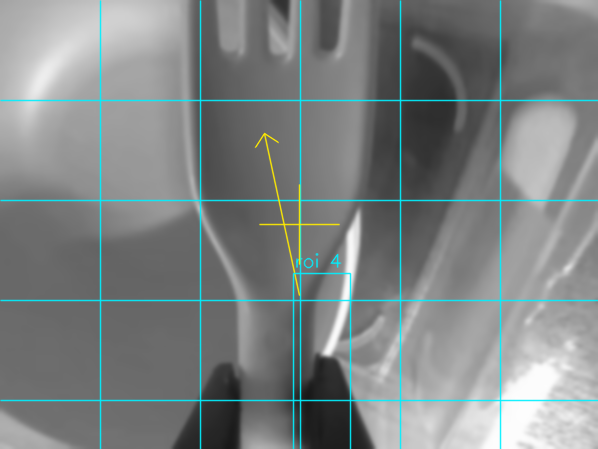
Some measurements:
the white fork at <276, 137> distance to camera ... 0.09 m
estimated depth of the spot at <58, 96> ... 0.19 m
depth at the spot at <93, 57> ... 0.19 m
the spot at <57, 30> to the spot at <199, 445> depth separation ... 0.11 m
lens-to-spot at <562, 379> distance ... 0.22 m
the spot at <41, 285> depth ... 0.19 m
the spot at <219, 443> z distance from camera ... 0.06 m
